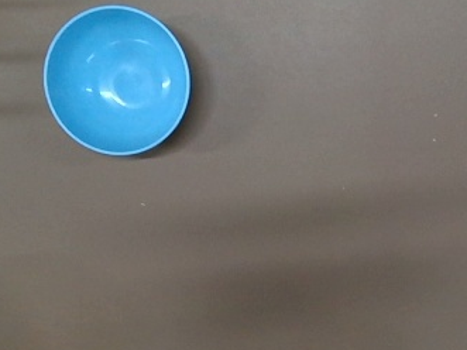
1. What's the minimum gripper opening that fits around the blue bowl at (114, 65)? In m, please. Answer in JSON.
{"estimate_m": 0.131}
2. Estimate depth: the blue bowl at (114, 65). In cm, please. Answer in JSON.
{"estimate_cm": 52.9}
